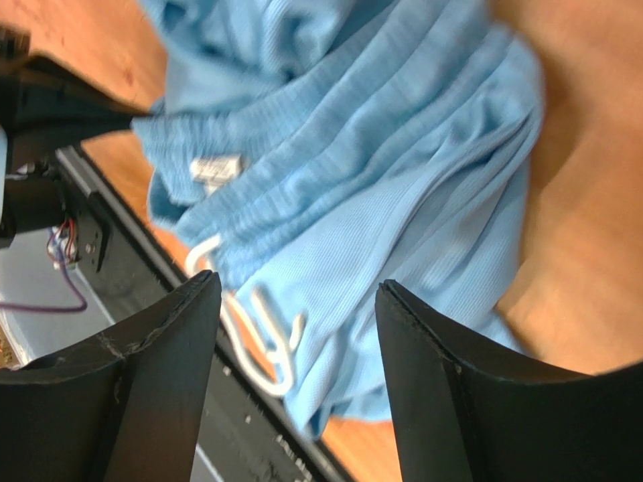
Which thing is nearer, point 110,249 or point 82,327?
point 110,249

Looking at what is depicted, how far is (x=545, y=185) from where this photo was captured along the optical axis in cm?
18.5

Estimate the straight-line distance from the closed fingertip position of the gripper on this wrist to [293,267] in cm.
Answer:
5.9

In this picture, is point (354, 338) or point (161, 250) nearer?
point (354, 338)

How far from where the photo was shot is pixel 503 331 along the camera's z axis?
0.679 feet

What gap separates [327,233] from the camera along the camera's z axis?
0.194 meters

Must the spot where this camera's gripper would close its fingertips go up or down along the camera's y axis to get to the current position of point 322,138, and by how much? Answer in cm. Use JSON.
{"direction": "up", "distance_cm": 6.0}

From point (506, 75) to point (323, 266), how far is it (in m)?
0.106

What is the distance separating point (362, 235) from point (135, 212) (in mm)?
299

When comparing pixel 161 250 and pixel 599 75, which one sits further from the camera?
pixel 161 250

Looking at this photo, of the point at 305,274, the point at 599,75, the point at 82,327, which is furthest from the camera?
the point at 82,327

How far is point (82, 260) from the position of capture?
50.1 centimetres

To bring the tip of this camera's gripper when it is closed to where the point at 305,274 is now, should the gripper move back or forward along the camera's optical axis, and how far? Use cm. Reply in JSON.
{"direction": "forward", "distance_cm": 5.7}

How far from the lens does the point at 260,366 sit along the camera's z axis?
339 millimetres

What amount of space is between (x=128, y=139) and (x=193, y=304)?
1.062 feet

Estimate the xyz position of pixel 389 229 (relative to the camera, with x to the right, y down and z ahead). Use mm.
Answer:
(27, -5, 179)

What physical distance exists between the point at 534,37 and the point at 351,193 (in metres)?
0.096

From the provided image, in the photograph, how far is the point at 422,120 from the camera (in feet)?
0.577

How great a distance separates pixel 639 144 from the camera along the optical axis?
0.536 feet

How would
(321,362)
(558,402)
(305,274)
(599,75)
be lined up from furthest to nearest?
(321,362) > (305,274) > (599,75) > (558,402)

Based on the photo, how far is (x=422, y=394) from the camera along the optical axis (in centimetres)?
9.2

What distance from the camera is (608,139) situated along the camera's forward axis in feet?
0.553

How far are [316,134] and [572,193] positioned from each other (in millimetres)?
107

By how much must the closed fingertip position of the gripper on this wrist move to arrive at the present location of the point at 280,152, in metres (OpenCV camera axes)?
(-0.009, -0.056, 0.044)

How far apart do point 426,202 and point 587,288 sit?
77 millimetres

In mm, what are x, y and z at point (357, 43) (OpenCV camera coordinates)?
(14, -78, 171)

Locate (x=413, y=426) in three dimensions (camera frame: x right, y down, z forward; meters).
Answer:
(0.021, 0.042, 0.100)
